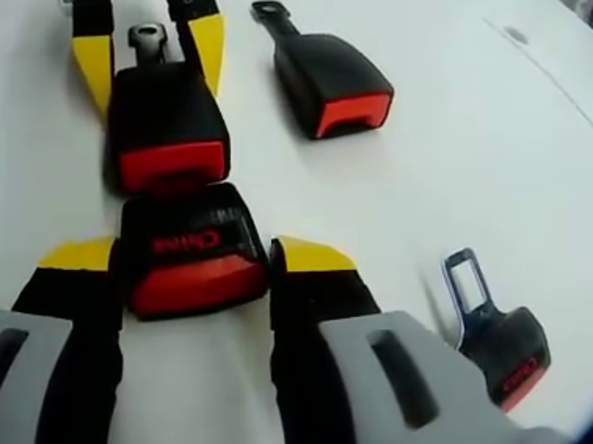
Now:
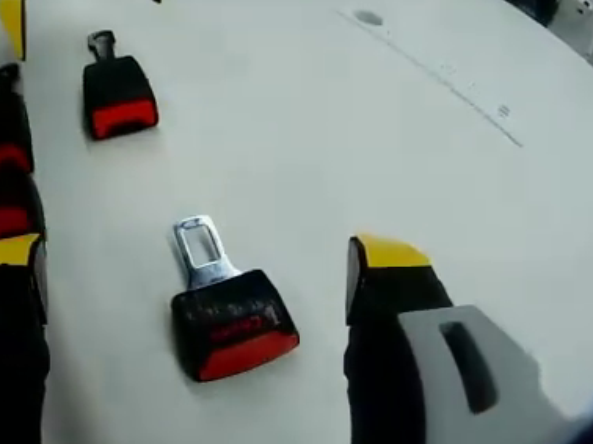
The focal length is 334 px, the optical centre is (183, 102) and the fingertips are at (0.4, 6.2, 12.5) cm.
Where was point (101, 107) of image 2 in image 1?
[332, 98]
